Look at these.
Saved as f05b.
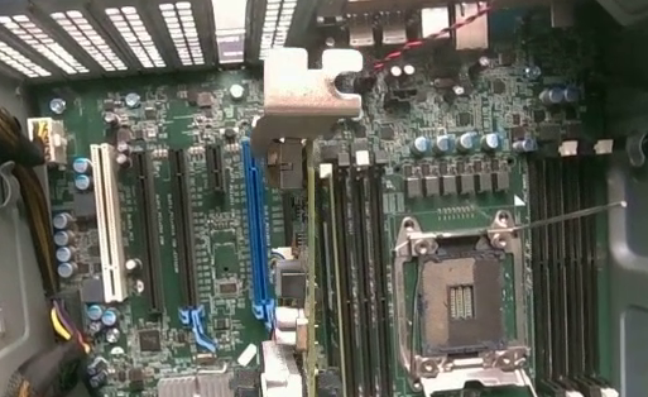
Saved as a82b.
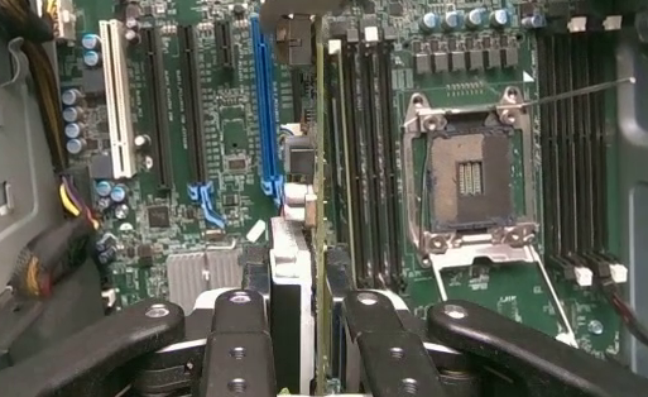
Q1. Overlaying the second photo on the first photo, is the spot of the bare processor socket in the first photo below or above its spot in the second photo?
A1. below

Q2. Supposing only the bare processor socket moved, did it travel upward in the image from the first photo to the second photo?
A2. yes

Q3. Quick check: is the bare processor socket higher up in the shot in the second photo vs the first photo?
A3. yes

